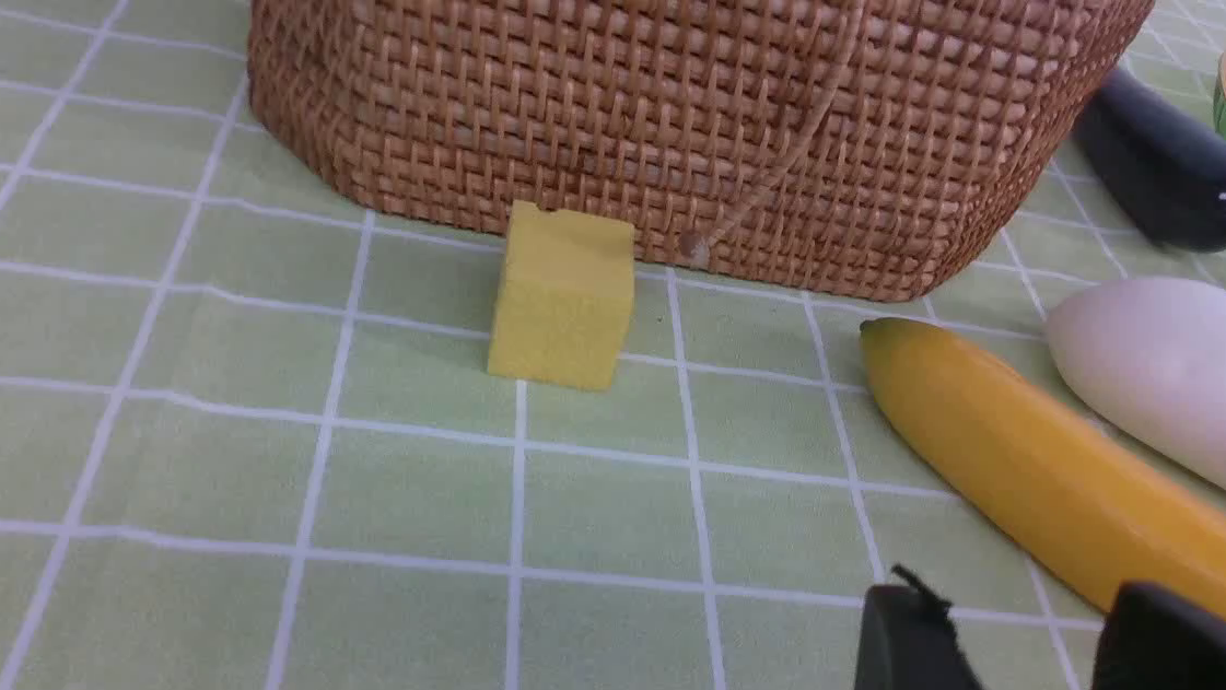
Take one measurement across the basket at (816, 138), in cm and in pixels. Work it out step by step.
True size ~ 23.1 cm
Edge pixels: (293, 150), (1053, 150)
Size in the image = 1053 - 293 = 760 px
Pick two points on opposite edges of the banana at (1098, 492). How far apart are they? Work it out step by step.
True size ~ 3.7 cm
Edge pixels: (1050, 570), (1126, 450)
Size in the image = sqrt((1126 - 1050)**2 + (570 - 450)**2) = 142 px
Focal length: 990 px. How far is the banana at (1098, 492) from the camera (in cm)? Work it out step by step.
Depth = focal length * true size / size in the image = 990 * 3.7 / 142 = 25.8 cm
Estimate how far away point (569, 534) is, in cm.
23.4
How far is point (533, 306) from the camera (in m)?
0.245
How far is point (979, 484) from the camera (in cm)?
26.9
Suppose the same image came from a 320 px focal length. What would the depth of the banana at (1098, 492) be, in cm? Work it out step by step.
Depth = focal length * true size / size in the image = 320 * 3.7 / 142 = 8.3 cm
